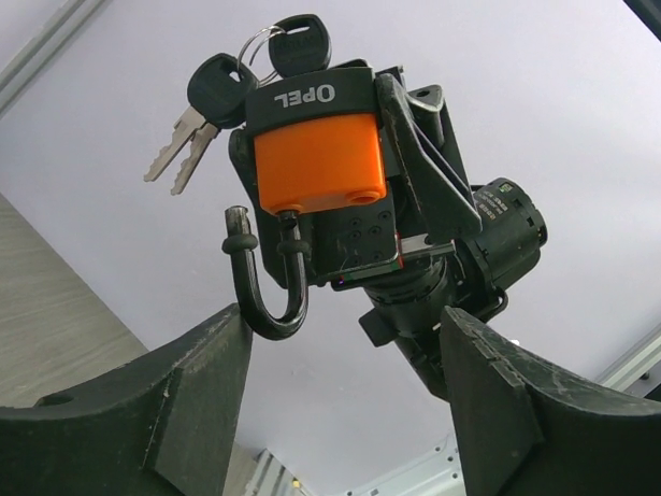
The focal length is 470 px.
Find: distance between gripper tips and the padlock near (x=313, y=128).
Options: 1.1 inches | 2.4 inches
2.4 inches
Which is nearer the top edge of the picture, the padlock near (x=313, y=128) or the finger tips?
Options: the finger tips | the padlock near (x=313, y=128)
the padlock near (x=313, y=128)
